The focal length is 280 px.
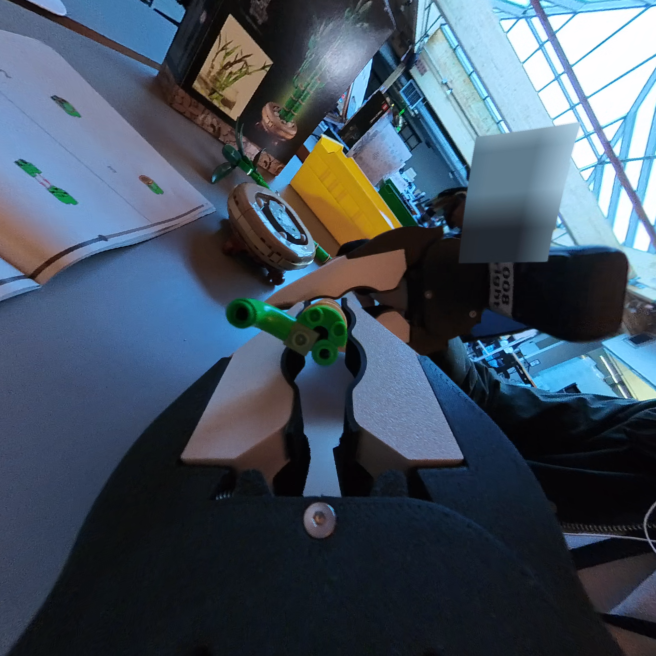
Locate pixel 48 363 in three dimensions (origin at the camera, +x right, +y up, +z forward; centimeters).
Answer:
(-13.0, -1.6, 12.7)

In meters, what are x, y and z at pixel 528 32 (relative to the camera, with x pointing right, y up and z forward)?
(3.570, 5.260, 4.895)

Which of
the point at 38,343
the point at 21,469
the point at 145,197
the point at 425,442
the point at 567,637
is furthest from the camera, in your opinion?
the point at 145,197

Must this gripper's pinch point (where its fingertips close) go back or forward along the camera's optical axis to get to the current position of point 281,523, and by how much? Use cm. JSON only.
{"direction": "back", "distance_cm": 10.3}

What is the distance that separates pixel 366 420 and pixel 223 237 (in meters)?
0.269

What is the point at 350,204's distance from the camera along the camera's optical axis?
1.715ft

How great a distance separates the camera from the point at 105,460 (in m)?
0.124

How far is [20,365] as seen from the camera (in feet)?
0.394

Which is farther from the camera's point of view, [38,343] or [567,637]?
[38,343]

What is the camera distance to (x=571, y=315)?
12.8cm

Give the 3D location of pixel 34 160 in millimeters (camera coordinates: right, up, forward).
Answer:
(-174, 99, 163)

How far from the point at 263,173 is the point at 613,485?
23.89 inches

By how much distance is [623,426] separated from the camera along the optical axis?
311mm

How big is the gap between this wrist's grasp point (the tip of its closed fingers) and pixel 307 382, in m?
0.129

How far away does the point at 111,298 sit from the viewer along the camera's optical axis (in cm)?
16.5

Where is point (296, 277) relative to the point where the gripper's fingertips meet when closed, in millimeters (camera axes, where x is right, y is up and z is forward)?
(-40, 50, 203)

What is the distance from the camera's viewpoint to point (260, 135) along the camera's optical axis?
0.419 m

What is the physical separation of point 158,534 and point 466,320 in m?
0.208

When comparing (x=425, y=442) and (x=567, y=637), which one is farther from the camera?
(x=425, y=442)

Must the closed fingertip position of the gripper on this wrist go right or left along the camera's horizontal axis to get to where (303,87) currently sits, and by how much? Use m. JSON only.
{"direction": "left", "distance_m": 0.034}

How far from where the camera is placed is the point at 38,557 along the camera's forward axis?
0.098 metres

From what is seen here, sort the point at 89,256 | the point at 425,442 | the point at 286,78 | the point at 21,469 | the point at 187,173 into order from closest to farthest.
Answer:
the point at 425,442, the point at 21,469, the point at 89,256, the point at 187,173, the point at 286,78

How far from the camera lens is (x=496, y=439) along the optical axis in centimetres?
6.8

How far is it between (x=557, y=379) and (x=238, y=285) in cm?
620.6

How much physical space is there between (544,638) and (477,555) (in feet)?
0.035

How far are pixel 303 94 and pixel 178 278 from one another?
14.20 inches

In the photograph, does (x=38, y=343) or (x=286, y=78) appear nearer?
(x=38, y=343)
